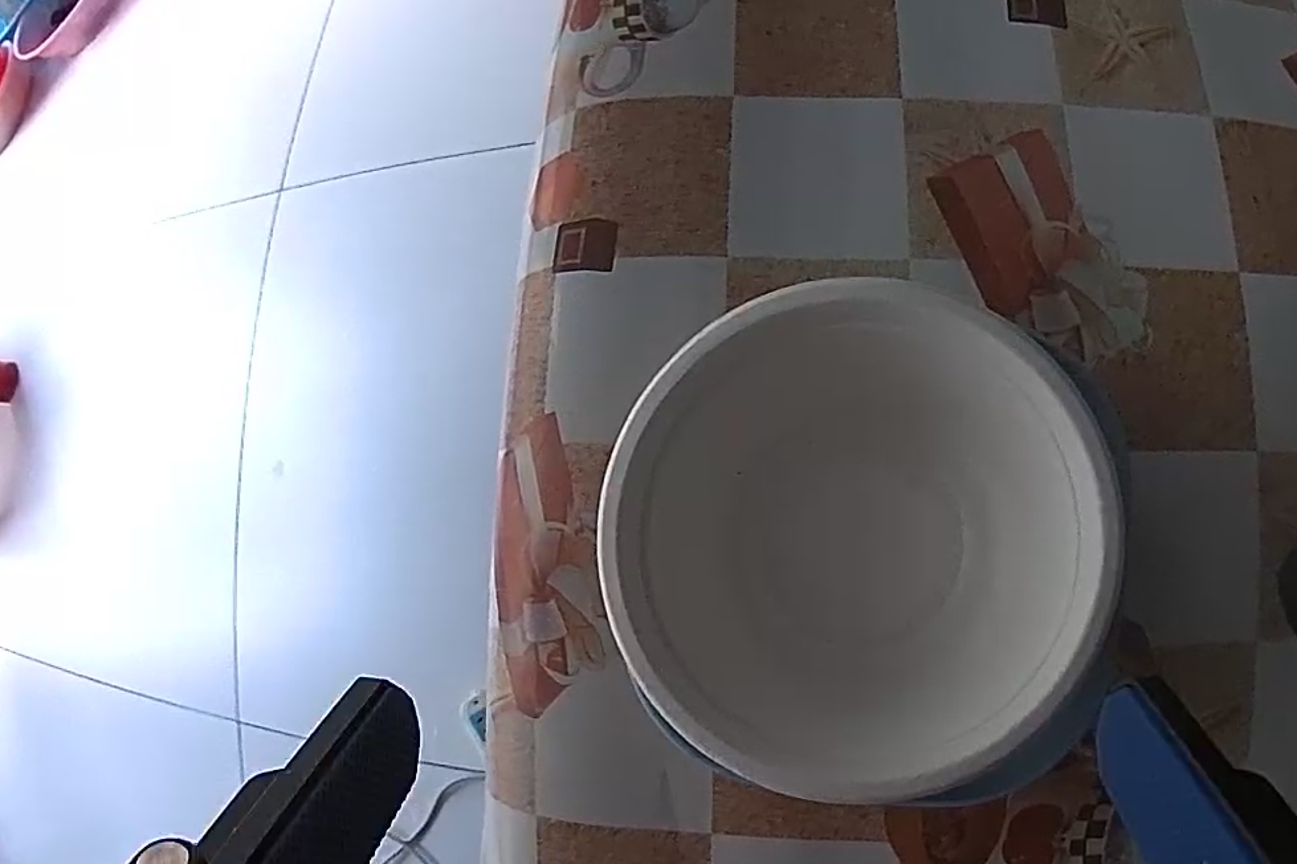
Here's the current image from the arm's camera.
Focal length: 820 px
Quick one: depth of the white bowl, in cm? 24.2 cm
Set the gripper width for the white bowl: how wide is it, in cm? 13.2 cm
